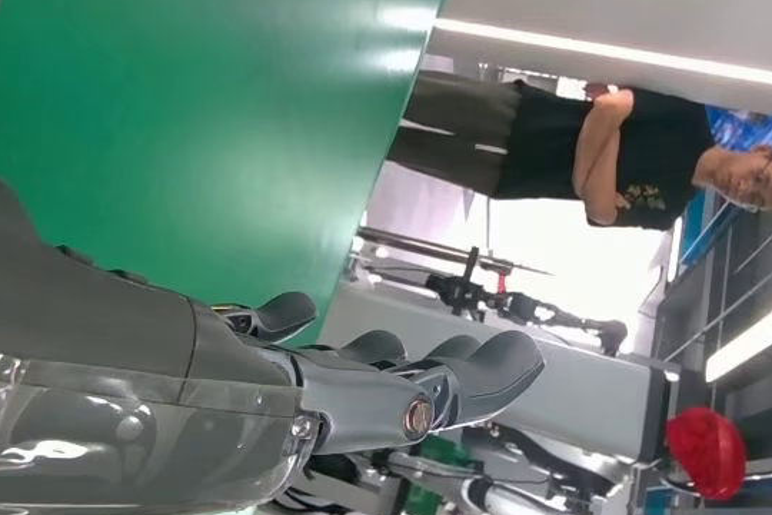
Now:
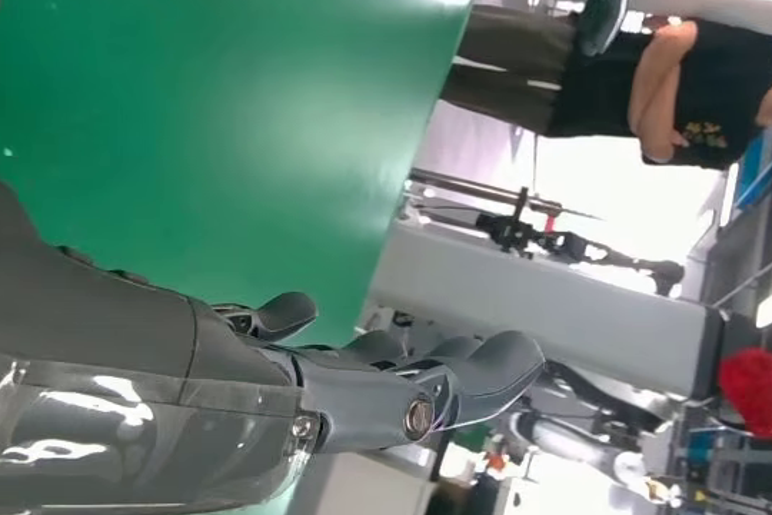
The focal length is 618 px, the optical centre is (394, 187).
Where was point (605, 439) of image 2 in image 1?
[559, 504]
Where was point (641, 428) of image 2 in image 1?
[592, 492]
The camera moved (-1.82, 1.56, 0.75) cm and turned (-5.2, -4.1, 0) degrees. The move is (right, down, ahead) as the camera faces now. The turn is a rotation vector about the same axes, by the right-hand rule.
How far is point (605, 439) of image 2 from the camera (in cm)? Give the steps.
Same point in image 1: (559, 504)
Lens distortion: small
Corrected for the turn = (559, 504) rotated by (5.2, 4.1, 0) degrees = (599, 442)
Parallax in x = 599 - 605 = -6 px, too small to triangulate
Estimated depth ≈ 162.5 cm
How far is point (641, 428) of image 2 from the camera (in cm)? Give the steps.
Same point in image 1: (592, 492)
Lens distortion: small
Corrected for the turn = (592, 492) rotated by (5.2, 4.1, 0) degrees = (633, 432)
Parallax in x = 633 - 641 = -8 px, too small to triangulate
Estimated depth ≈ 162.4 cm
